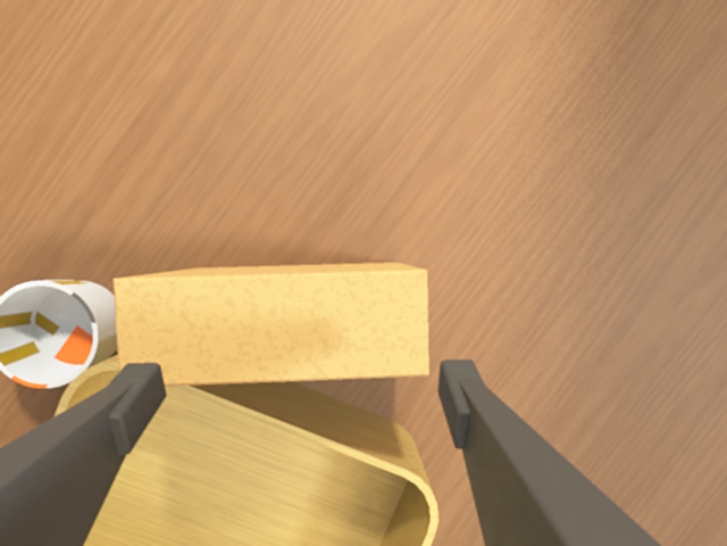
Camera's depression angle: 86°
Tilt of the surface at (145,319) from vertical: 90°
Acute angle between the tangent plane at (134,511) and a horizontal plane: 0°
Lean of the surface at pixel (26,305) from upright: 5°
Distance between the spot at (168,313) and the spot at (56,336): 3.8 inches
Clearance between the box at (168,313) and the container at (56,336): 1.2 inches
